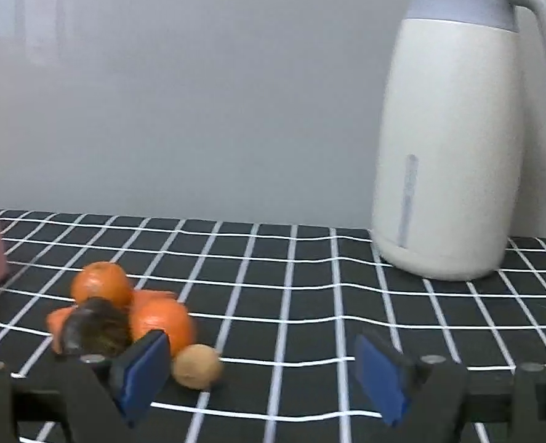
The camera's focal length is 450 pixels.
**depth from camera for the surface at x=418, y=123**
The camera is 0.333 m from the surface at x=418, y=123.

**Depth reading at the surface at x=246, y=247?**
Close to 0.421 m.

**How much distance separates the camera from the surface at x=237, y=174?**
Somewhere near 0.491 m.

